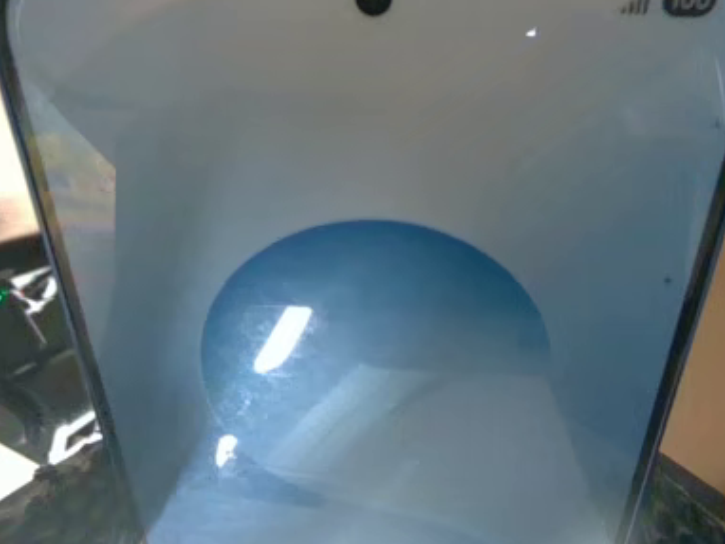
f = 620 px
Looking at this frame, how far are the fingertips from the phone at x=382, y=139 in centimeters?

5.6

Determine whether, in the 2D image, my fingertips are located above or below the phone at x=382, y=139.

below

